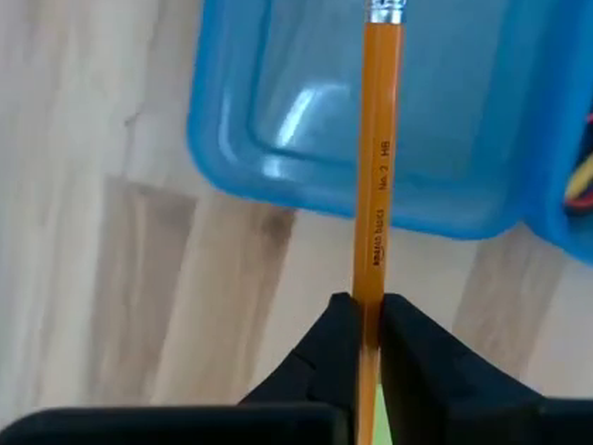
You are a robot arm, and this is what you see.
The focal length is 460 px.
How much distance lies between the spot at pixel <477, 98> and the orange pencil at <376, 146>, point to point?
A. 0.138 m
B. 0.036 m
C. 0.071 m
A
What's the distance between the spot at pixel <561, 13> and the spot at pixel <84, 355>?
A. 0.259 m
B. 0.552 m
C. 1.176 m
A
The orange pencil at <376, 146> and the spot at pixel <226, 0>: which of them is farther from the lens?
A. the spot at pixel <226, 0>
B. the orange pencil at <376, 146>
A
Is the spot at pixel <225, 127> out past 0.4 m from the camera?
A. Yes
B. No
B
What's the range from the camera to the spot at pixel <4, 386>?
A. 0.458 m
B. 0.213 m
B
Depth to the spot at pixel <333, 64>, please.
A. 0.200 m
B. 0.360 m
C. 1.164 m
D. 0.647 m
A
